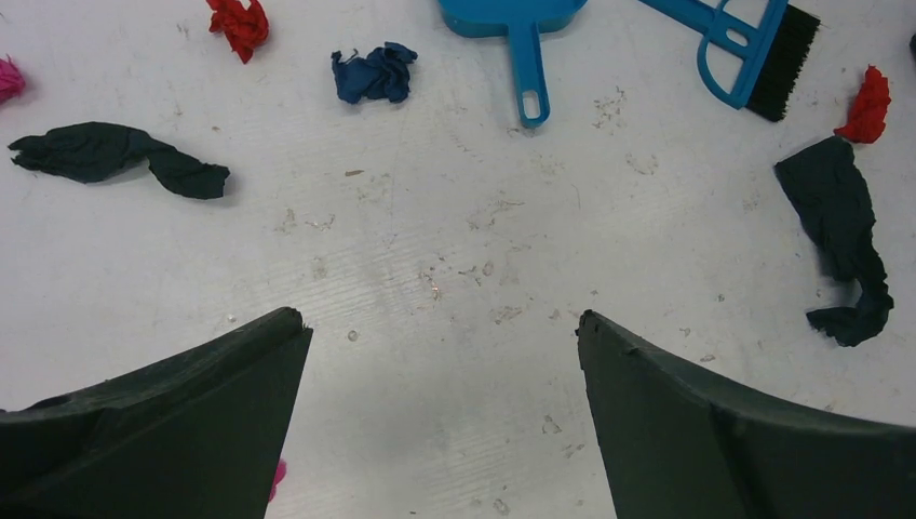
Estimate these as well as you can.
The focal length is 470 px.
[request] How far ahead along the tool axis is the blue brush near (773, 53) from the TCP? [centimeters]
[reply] 28.0 cm.
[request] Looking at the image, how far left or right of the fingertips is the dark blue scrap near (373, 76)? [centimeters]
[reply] Left 5.3 cm.
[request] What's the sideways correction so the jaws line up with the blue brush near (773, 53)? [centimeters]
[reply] Right 25.2 cm.
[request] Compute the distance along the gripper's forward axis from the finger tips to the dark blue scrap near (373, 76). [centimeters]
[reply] 21.5 cm.
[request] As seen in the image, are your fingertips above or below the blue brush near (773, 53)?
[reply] Below.
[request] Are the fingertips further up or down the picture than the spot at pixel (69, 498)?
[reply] Up.
